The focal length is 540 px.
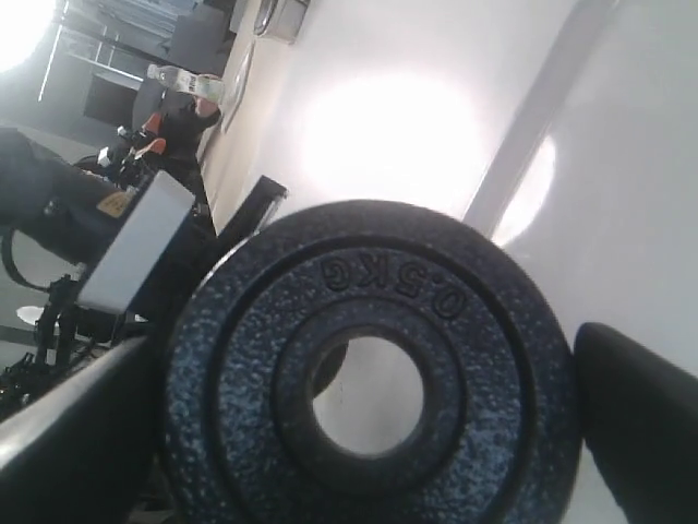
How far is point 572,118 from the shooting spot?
0.260 m

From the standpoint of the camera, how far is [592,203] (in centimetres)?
23.3

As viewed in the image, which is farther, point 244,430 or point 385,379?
point 385,379

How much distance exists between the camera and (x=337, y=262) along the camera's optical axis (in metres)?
0.096

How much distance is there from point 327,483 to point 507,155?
238 millimetres

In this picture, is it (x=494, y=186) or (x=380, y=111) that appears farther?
(x=380, y=111)

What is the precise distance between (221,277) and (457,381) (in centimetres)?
4.4

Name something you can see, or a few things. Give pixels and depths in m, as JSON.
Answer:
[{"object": "black plate", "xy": [481, 371], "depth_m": 0.093}]

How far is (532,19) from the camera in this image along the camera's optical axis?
0.314 metres

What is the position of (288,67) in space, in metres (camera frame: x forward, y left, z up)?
(0.813, 0.089, 0.260)

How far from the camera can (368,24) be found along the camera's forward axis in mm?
558

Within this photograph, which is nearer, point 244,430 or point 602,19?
point 244,430

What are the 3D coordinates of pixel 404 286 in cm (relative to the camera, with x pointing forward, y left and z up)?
(9.7, -1.0, -0.8)

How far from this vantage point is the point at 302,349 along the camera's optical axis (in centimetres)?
9.1

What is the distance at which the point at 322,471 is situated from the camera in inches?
3.43

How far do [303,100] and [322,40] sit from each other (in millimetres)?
84

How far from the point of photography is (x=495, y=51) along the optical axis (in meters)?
0.334

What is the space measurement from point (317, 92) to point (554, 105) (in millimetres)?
402
